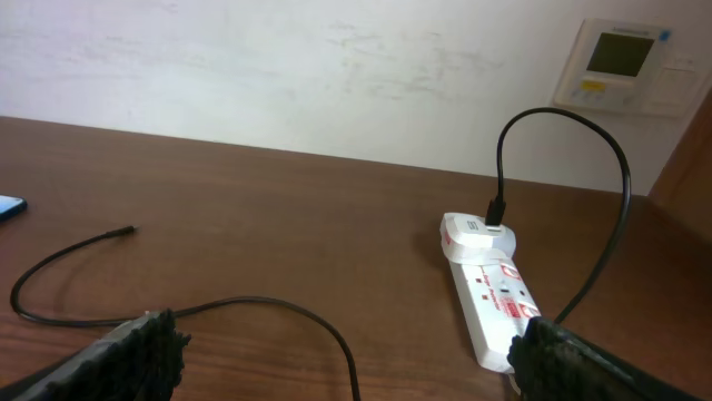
Tell me whether point (307, 304) is closer to the camera than point (671, 292). (yes/no)
yes
I need the depth offset of point (67, 133) relative to point (144, 173), please. Report lengths in millimetres. Answer in a sentence.
Point (67, 133) is farther from the camera than point (144, 173) by 79 millimeters.
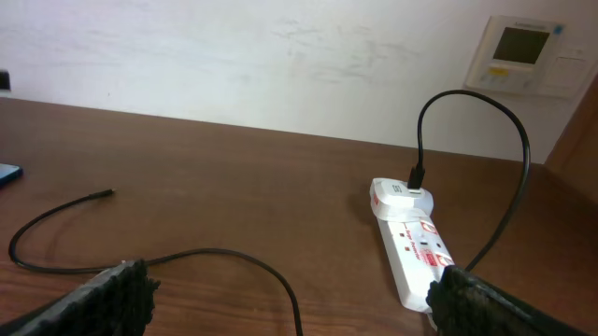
Tell me whether point (405, 224) is closer to the camera than point (529, 138). (yes/no)
yes
